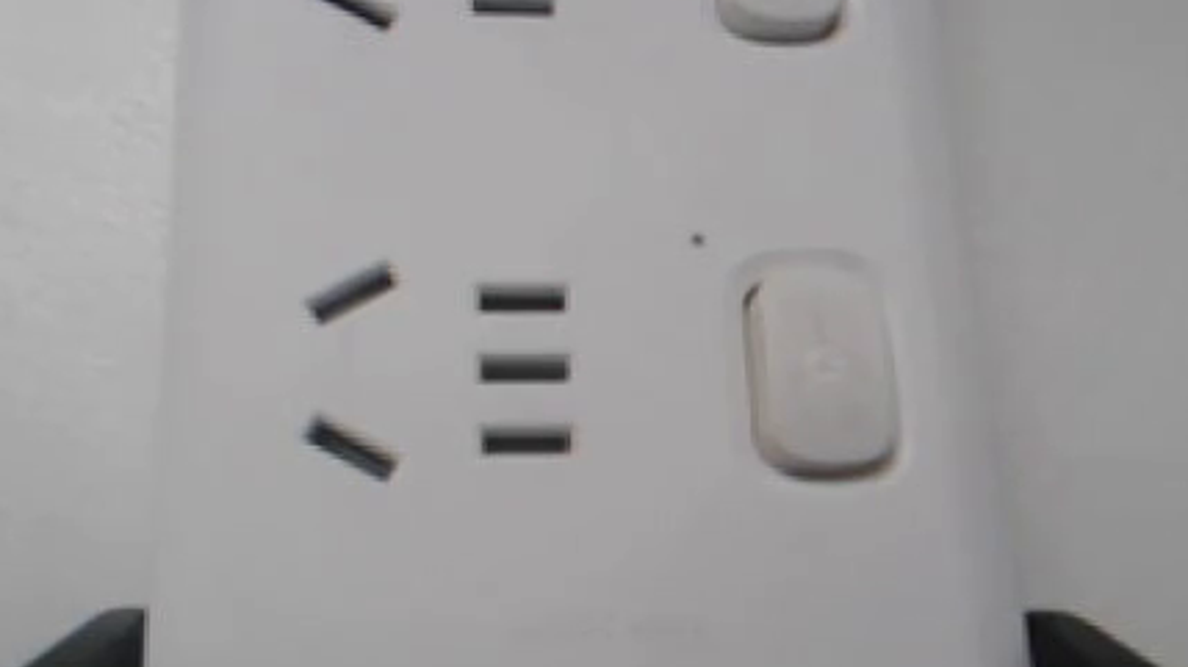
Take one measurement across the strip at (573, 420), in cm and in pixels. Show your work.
True size ≈ 6.8 cm
Opposite edges: (167, 420), (987, 420)
Size in pixels = 987 − 167 = 820 px
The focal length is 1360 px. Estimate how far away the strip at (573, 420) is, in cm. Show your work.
Distance = focal length × true size / size in pixels = 1360 × 6.8 / 820 = 11.3 cm
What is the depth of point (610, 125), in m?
0.118
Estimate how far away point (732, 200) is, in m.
0.117
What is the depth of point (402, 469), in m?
0.105
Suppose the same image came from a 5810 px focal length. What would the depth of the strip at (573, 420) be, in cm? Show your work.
Distance = focal length × true size / size in pixels = 5810 × 6.8 / 820 = 48.2 cm
